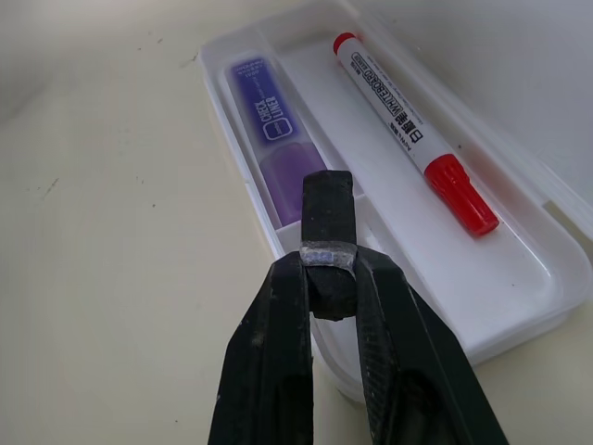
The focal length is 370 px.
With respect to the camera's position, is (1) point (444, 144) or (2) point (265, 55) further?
(2) point (265, 55)

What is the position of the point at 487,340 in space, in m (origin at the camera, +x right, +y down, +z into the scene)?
(0.063, 0.038, 0.118)

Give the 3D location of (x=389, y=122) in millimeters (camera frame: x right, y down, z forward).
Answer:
(43, -45, 162)

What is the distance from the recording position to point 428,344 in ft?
0.210

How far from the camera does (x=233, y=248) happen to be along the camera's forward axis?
15.2 cm

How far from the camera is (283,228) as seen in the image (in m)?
0.139

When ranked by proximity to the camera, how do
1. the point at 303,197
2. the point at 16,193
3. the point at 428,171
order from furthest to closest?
the point at 16,193
the point at 428,171
the point at 303,197

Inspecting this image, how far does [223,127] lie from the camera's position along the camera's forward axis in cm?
17.8

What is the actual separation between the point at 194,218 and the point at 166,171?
34 millimetres

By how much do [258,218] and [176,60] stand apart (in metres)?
0.138

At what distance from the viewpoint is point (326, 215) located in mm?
103

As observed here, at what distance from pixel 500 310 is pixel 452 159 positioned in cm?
5.8

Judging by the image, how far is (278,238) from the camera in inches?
5.47

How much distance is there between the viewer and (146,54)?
9.25 inches

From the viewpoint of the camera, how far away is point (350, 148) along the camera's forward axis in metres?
0.167

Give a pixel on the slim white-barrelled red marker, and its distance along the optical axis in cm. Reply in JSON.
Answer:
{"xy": [408, 130], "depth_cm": 15.3}

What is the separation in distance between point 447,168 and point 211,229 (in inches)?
3.92

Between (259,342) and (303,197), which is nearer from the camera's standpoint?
(259,342)
